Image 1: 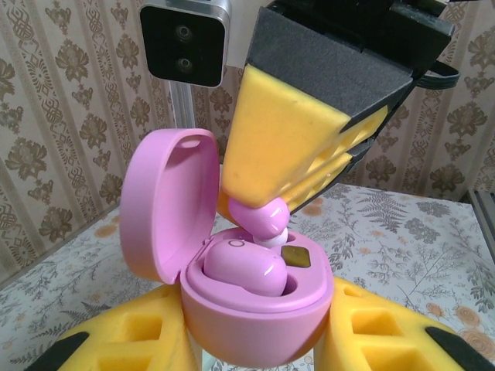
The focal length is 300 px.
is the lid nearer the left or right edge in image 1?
Left.
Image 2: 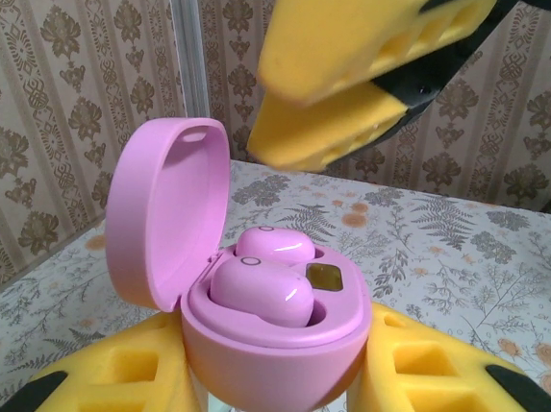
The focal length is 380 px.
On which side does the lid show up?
Left.
